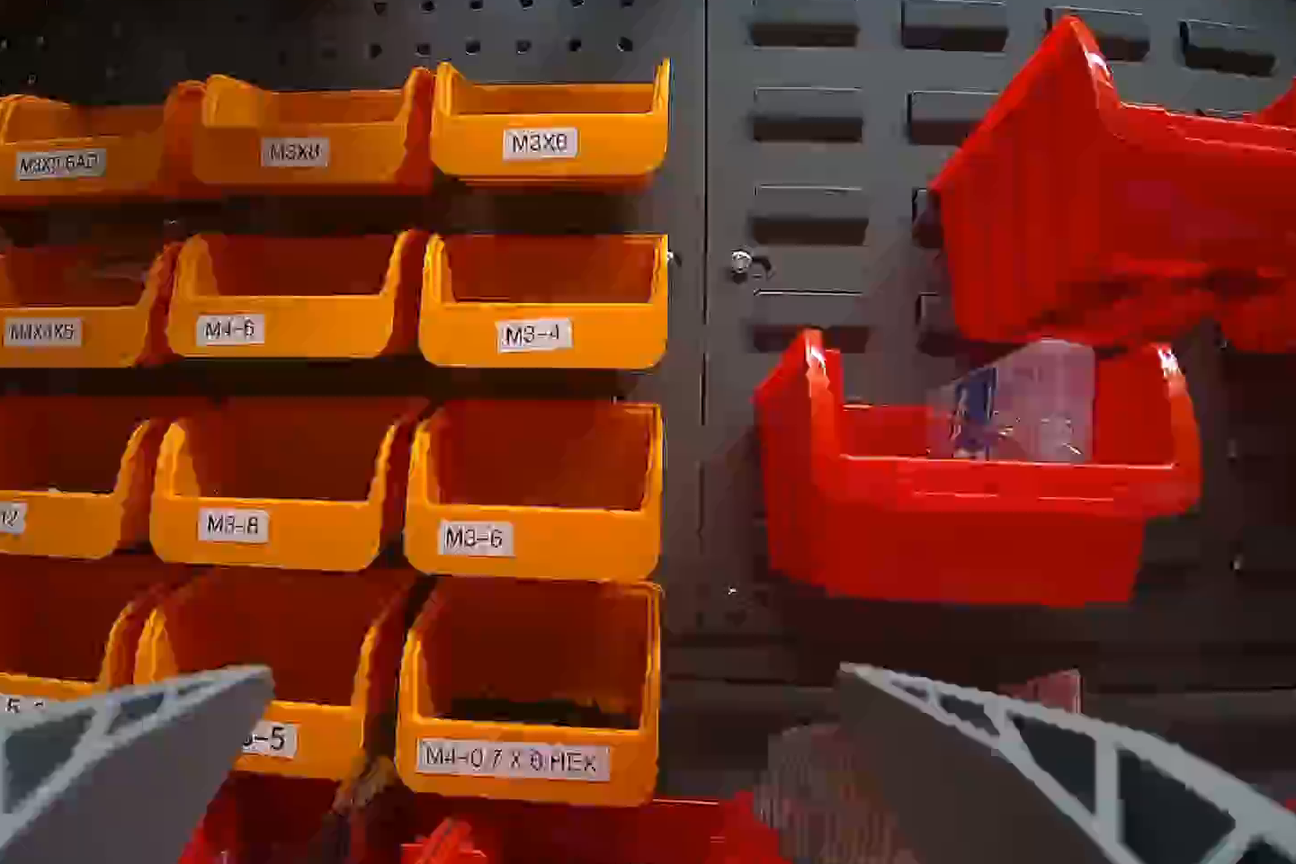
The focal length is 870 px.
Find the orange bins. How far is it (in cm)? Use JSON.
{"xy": [273, 319], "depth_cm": 32.8}
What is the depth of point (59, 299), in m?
0.38
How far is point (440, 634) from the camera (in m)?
0.34
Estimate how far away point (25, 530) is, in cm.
33.0
